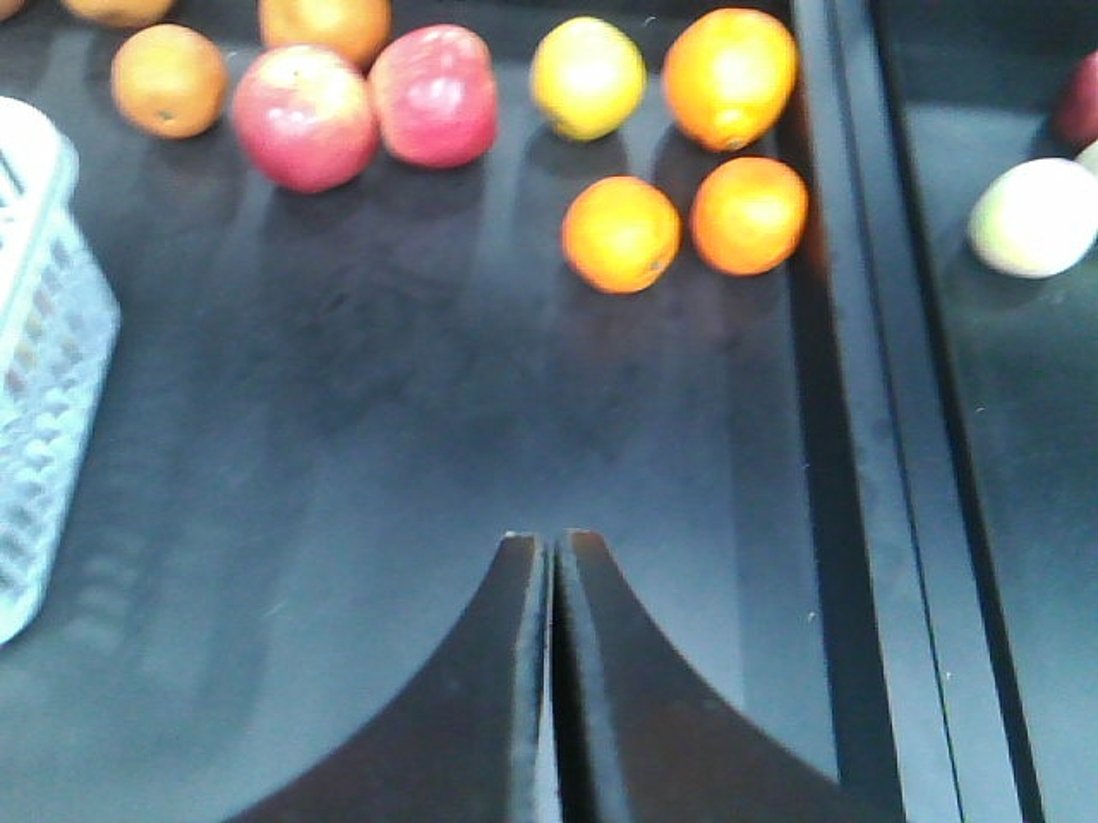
**Question:** If you stretched a string from the orange at (748, 210) straight to the basket at (59, 309), how long would it be? Use a full sentence.
**Answer:** The orange at (748, 210) and the basket at (59, 309) are 40 centimeters apart.

**Question:** which one is more distant the orange at (748, 210) or the basket at (59, 309)
Use a full sentence.
**Answer:** Of the orange at (748, 210) and the basket at (59, 309), the one farther from the camera is the orange.

**Question:** Could a parallel gripper set to 10 centimeters close around the orange at (748, 210)? Yes or no?
**Answer:** Yes

